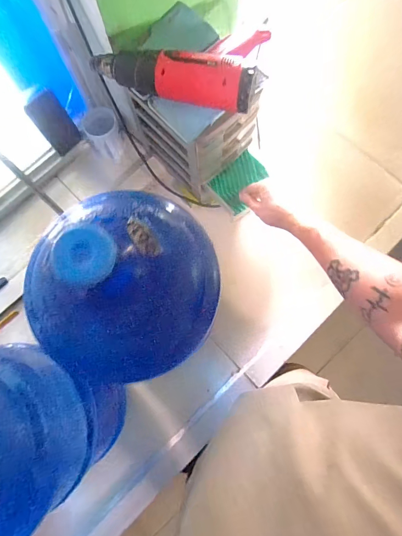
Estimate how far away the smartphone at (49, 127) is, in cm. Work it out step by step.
Edge pixels: (32, 95), (73, 148)
Physical span across the view ≈ 15.6 cm
Span in the image = √((73 − 32)² + (148 − 95)²) = 67 px
Focal length ≈ 330 px
Distance from the camera = focal length × physical span ÷ span in the image = 330 × 15.6 ÷ 67 = 76.8 cm
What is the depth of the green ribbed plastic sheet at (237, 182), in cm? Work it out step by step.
Edge pixels: (221, 203), (261, 163)
Physical span across the view ≈ 12.8 cm
Span in the image = √((261 − 221)² + (203 − 163)²) = 57 px
Distance from the camera = focal length × physical span ÷ span in the image = 330 × 12.8 ÷ 57 = 74.1 cm
